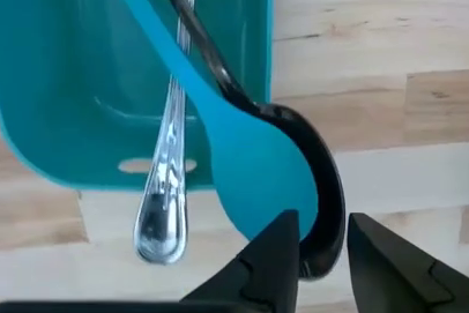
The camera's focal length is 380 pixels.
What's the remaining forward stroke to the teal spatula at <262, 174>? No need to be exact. The teal spatula at <262, 174> is 3 cm ahead.
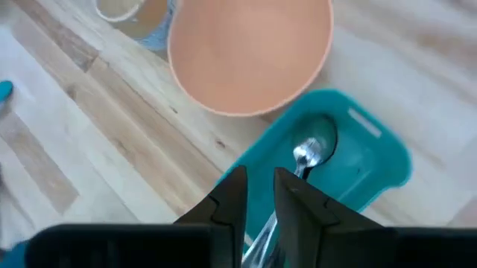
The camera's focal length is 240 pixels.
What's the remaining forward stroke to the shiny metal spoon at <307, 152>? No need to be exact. The shiny metal spoon at <307, 152> is 12 cm ahead.
